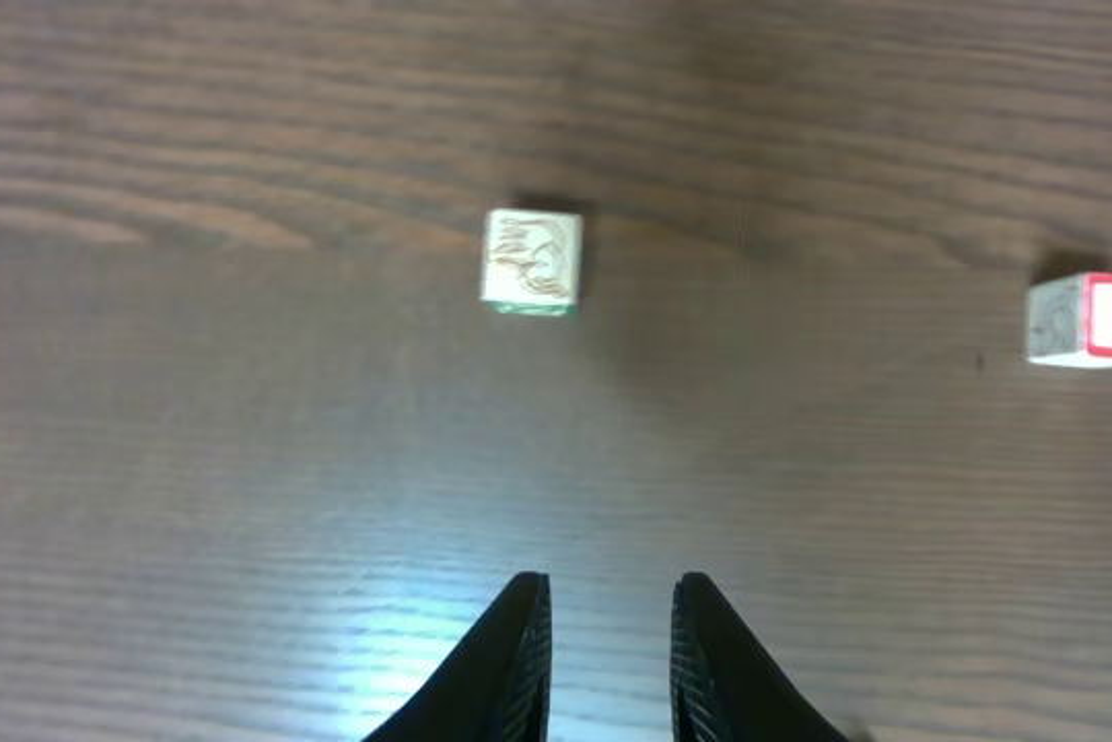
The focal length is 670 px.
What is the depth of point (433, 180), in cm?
25.1
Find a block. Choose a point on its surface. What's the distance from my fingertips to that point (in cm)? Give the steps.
Where the fingertips would meet: at (599, 608), depth ~ 9.5 cm
Block: at (1098, 312), depth ~ 22.9 cm
Forward = object depth - fingertip depth = 22.9 - 9.5 = 13.4 cm
Right of the fingertips ~ 17.1 cm
Down from the fingertips ~ -5.4 cm
Total distance = sqrt(forward**2 + right**2 + down**2) = sqrt(13.4**2 + 17.1**2 + (-5.4)**2) = 22.4 cm
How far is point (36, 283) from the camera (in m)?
0.242
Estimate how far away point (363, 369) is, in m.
0.246
